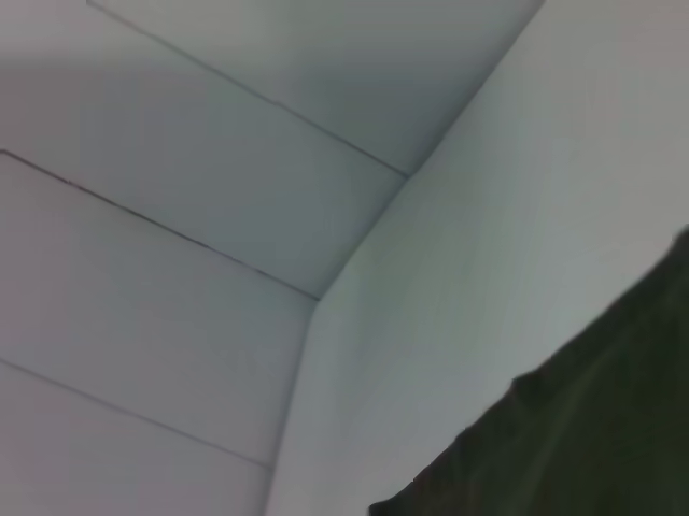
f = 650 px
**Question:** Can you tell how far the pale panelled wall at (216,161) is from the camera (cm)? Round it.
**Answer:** About 113 centimeters.

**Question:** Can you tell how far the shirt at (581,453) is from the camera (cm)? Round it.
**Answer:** About 41 centimeters.

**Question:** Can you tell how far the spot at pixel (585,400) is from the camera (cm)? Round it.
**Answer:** About 43 centimeters.

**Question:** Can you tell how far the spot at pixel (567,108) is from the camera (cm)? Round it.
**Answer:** About 65 centimeters.

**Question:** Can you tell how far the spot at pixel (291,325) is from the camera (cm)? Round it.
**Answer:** About 128 centimeters.

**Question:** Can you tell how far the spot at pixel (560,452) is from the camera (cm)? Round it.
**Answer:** About 43 centimeters.

